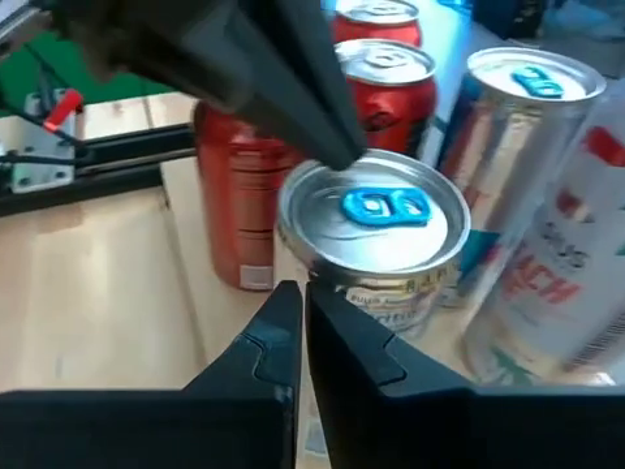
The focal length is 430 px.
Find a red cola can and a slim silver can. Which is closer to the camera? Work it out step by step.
Red cola can: at (387, 67), depth ≈ 20.6 cm
Slim silver can: at (373, 223), depth ≈ 11.2 cm
Comparison: 11.2 < 20.6
Closer to the camera: slim silver can
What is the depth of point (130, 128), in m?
0.481
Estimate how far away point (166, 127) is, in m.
0.445
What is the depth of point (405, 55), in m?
0.216
